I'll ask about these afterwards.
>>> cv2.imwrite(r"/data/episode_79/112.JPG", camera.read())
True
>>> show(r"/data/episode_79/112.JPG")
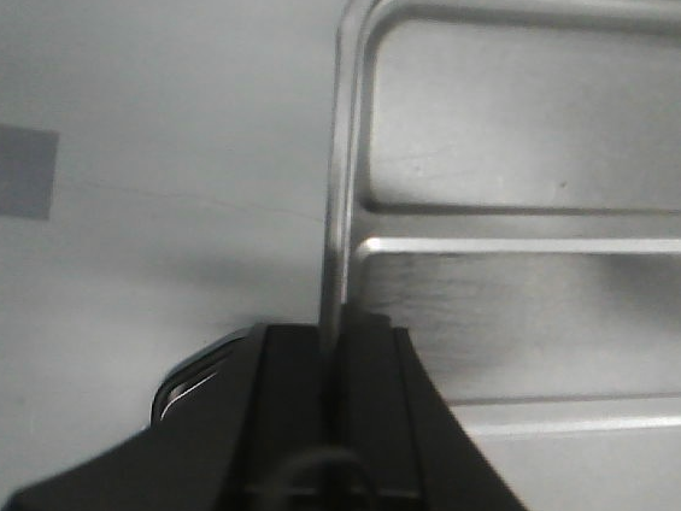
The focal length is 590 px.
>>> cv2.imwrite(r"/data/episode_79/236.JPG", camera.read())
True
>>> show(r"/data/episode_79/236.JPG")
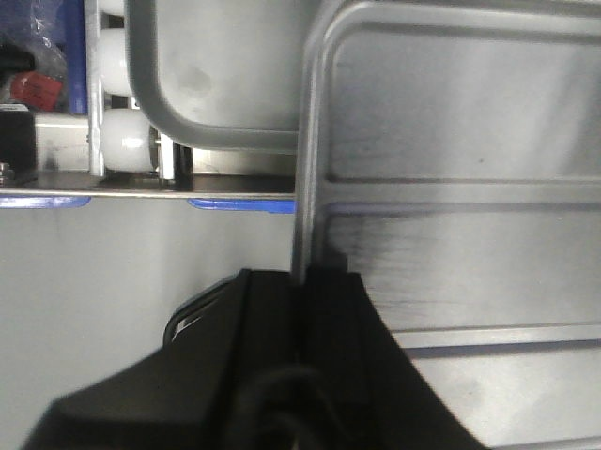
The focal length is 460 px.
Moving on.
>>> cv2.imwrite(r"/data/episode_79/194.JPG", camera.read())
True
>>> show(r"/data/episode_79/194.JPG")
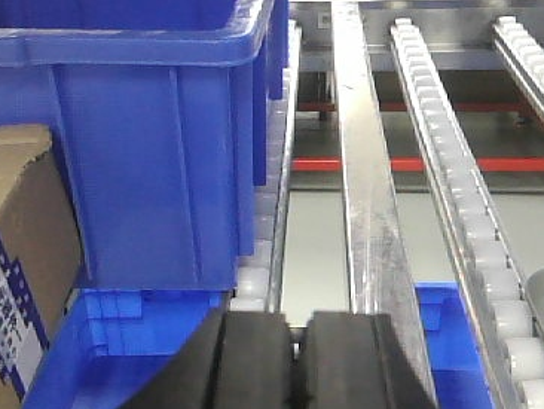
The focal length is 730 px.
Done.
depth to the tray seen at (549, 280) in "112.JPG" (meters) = 0.16
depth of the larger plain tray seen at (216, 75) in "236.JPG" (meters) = 0.23
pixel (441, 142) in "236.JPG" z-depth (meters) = 0.14
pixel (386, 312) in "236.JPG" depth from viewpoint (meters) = 0.15
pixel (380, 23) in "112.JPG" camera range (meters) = 0.13
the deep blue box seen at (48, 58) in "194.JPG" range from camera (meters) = 0.38
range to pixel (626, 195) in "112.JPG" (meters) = 0.16
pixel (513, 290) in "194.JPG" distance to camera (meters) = 0.47
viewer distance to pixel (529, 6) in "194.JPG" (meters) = 1.05
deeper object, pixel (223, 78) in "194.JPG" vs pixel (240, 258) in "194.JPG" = pixel (240, 258) in "194.JPG"
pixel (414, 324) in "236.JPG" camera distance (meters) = 0.15
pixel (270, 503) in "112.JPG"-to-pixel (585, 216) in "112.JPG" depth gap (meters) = 0.08
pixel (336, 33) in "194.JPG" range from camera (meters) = 0.99
